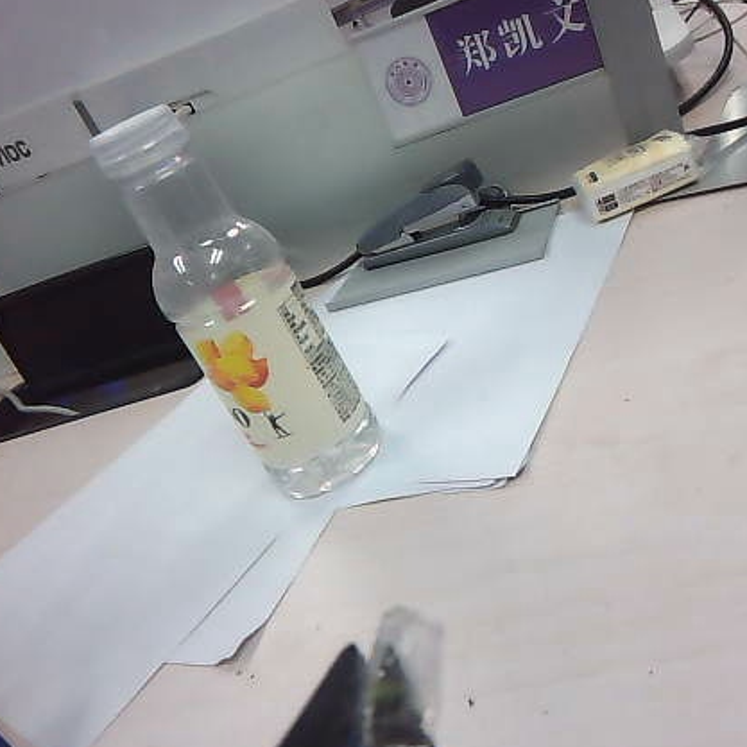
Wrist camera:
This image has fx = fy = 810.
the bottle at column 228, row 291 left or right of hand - left
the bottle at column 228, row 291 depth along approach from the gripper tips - 0.269 metres
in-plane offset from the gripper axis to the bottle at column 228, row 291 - 0.096 metres to the left / 0.095 metres down
